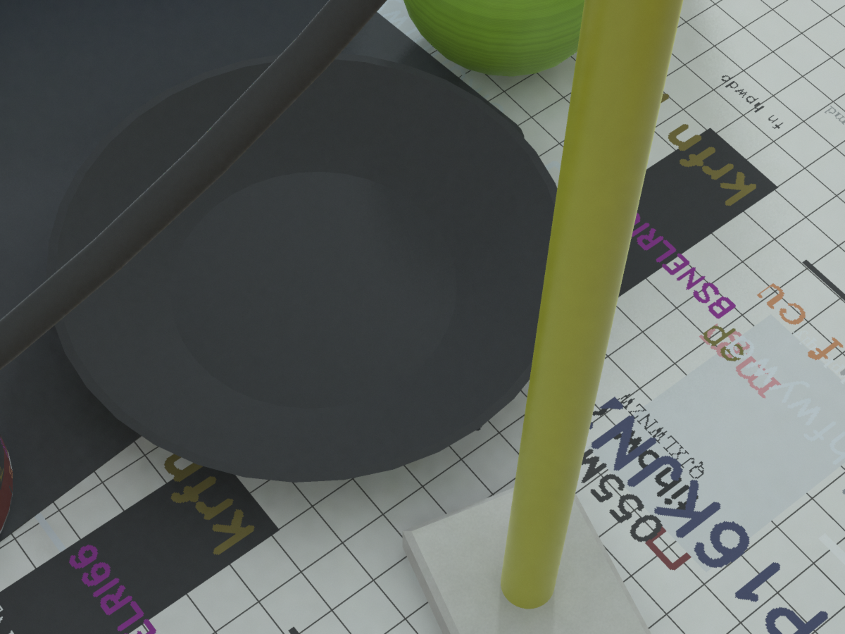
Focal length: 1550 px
### Which is the more distant of the point at (548,344) and the point at (408,128)? Answer in JSON.
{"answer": "point at (408,128)"}

### I need to know if the point at (103,326) is closer than 40cm to the camera. Answer in JSON.
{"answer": false}

### How far does the plate near (315,275) lie from the point of view of this shot (centimeters)? Answer in JSON.
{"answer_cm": 51.6}

